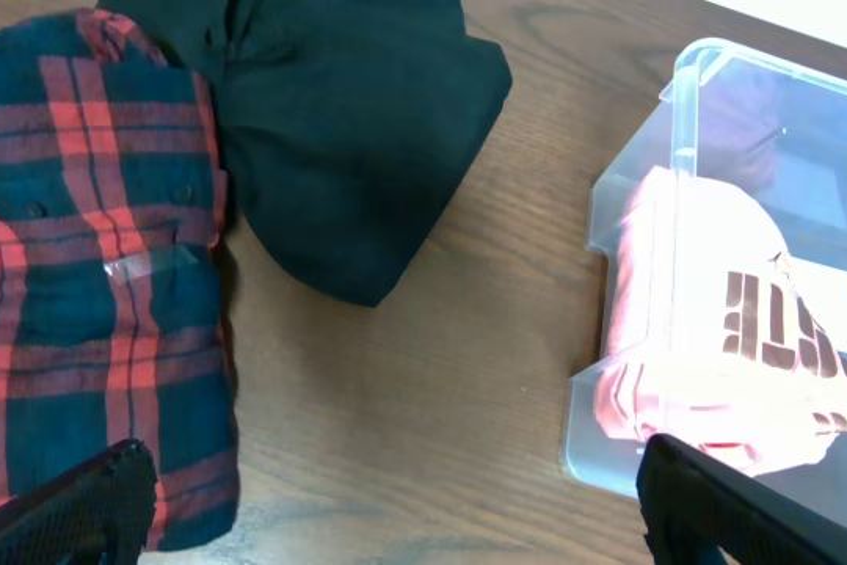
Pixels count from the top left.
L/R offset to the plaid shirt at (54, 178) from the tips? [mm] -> Just about 177mm left.
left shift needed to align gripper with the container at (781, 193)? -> no
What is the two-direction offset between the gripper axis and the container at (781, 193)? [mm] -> It's 298mm right and 34mm down in the gripper's frame.
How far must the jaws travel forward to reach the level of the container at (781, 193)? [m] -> Roughly 0.301m.
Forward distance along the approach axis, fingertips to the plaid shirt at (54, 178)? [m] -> The plaid shirt at (54, 178): 0.195m.
